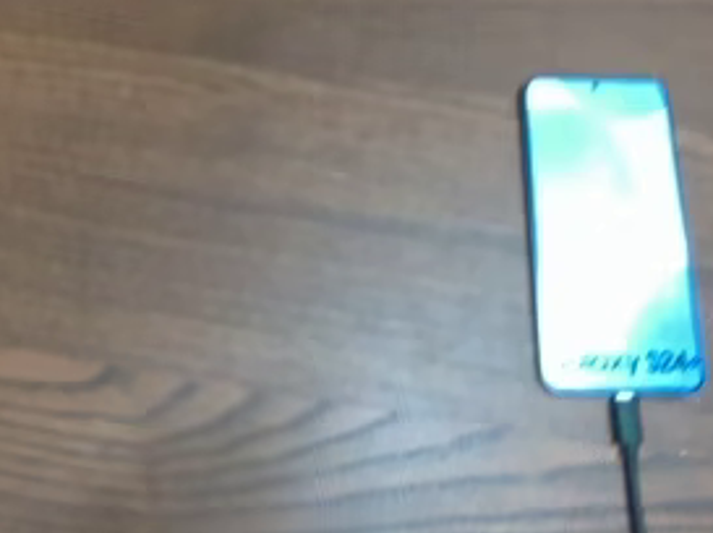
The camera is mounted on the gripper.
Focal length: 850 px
distance camera the phone
I need it in cm. Just the number.
39.7
Jaw opening for the phone? I need it in cm. Just the number.
7.7
Actual length of the phone, please. I need it in cm. Just the number.
15.7
